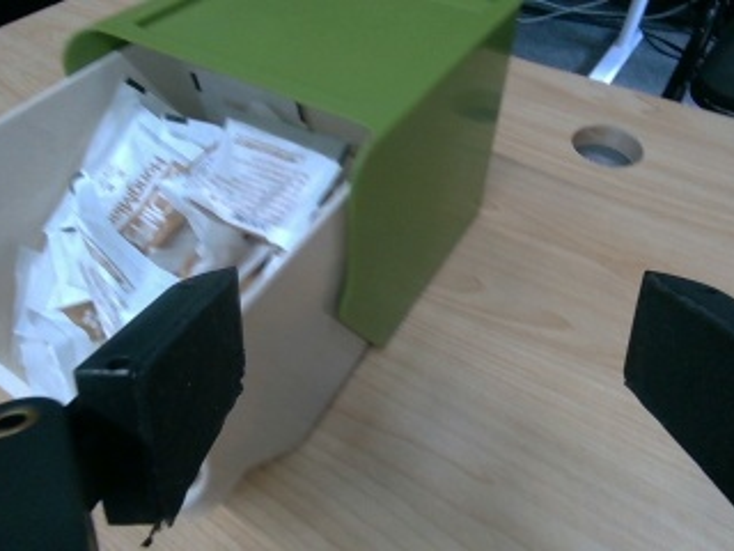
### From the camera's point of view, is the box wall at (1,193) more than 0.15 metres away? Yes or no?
yes

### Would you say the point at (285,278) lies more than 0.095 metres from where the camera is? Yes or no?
yes

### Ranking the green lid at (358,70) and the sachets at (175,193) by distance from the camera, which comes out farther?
the sachets

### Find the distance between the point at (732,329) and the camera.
0.07 metres

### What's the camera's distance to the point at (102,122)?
0.22 metres

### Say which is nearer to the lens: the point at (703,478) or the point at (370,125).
the point at (370,125)

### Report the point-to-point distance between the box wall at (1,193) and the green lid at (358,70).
0.15 metres

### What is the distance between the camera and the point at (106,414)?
0.06 metres

